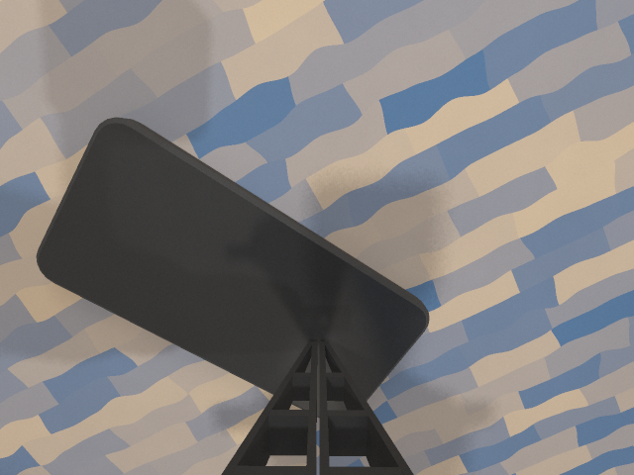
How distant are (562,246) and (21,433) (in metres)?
0.26

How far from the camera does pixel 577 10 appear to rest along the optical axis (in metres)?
0.12

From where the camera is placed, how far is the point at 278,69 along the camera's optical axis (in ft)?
0.40

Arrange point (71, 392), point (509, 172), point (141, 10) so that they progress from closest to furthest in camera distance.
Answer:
point (141, 10) < point (509, 172) < point (71, 392)

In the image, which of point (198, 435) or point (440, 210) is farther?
point (198, 435)

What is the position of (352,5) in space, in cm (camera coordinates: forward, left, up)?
(11.7, -1.2, 8.1)

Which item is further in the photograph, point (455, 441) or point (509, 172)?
point (455, 441)

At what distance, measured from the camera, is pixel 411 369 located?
0.16 m

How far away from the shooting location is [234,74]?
0.12 m

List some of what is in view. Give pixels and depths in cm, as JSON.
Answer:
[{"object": "phone", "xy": [219, 267], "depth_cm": 13.3}]

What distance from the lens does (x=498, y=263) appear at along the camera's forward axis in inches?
5.78

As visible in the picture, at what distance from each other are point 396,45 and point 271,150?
0.193ft

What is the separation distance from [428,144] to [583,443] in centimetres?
18.0

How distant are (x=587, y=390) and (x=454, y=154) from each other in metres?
0.14

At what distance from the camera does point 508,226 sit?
14.2cm

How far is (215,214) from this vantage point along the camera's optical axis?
127 millimetres

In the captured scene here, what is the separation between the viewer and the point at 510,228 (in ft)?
0.47

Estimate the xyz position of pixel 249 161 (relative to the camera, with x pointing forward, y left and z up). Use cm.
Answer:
(13.1, 2.6, 2.9)
